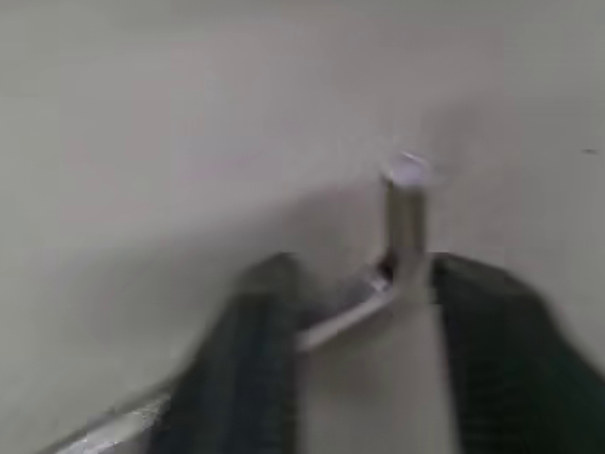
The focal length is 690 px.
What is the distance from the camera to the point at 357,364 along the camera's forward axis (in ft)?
0.314

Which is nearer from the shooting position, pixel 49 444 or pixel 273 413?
pixel 273 413

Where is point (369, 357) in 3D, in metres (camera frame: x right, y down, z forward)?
(0.009, 0.018, 0.096)

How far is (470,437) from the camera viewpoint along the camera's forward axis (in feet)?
0.259

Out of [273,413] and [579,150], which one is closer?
[273,413]

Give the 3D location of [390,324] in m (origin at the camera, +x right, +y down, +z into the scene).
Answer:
(0.012, 0.014, 0.097)

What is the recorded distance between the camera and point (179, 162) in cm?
10.3

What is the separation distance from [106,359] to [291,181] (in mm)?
38

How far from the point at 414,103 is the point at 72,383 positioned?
6.6 cm

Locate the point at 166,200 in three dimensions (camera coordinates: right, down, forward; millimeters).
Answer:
(-21, -4, 103)

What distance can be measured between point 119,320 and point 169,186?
0.070ft

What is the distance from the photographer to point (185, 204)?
103 millimetres

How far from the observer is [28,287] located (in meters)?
0.101

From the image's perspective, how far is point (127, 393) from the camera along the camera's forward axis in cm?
9.8

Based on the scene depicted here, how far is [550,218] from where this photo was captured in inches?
4.06

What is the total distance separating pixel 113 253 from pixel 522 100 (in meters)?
0.067

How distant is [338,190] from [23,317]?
1.99 inches

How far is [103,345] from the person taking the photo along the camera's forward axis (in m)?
0.099

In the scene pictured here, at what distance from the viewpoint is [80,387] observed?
0.323 feet
